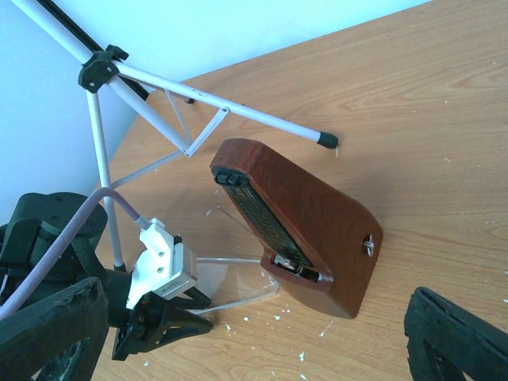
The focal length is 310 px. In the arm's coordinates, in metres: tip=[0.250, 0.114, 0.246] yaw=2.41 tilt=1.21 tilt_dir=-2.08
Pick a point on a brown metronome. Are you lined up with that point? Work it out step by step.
Brown metronome: pixel (321, 238)
Where the gripper would land if lowered vertically: (403, 380)
Gap right in the image ≈ -0.020 m
Gap up in the image ≈ 0.090 m
Image right, in the arm's axes = (cos(yaw), sin(yaw)) = (cos(2.41), sin(2.41)) = (-0.744, 0.668)
Image up, in the arm's axes = (-sin(yaw), cos(yaw)) = (-0.668, -0.744)
Move = gap right × image right + gap up × image up = -0.020 × (-0.744, 0.668) + 0.090 × (-0.668, -0.744) = (-0.045, -0.080) m
New position = tip + move = (0.250, 0.114) + (-0.045, -0.080) = (0.205, 0.034) m
Length of the move = √((-0.045)² + (-0.080)²) = 0.092 m
Lined up (within 0.02 m)? 0.092 ≥ 0.02, so no
